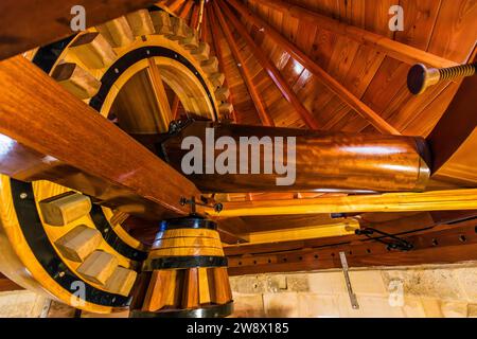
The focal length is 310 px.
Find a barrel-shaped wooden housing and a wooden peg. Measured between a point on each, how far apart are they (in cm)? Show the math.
Barrel-shaped wooden housing: at (187, 272), depth ≈ 182.0 cm
Wooden peg: at (65, 208), depth ≈ 155.0 cm
Difference in the image plane ≈ 68.9 cm
Depth difference = 182.0 − 155.0 = 27.0 cm
Straight-line distance = √(difference in the image plane² + depth difference²) = √(68.9² + 27.0²) = 74.0 cm
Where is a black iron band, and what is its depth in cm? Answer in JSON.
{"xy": [50, 252], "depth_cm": 155.0}
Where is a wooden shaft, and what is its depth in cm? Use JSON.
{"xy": [310, 159], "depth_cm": 197.2}
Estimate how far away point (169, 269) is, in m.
1.817
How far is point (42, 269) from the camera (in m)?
1.494
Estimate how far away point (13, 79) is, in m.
1.155
